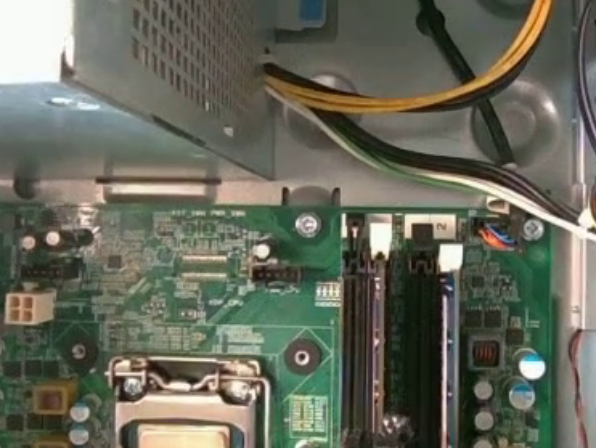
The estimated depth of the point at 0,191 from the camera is 0.228 m.
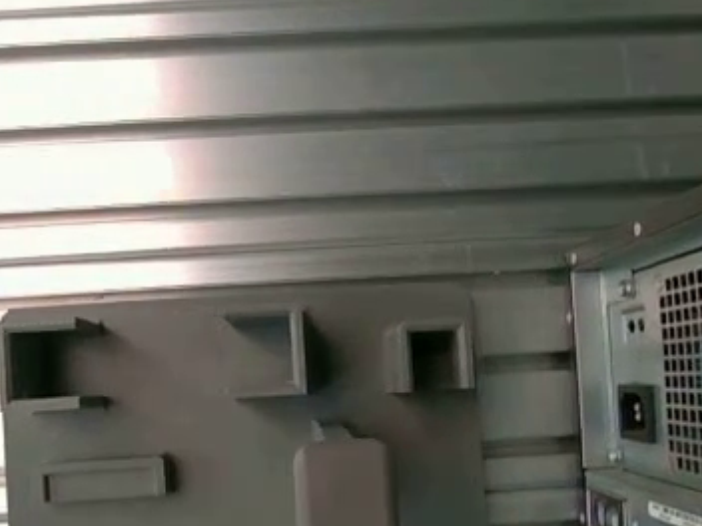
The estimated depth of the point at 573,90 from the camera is 0.393 m.
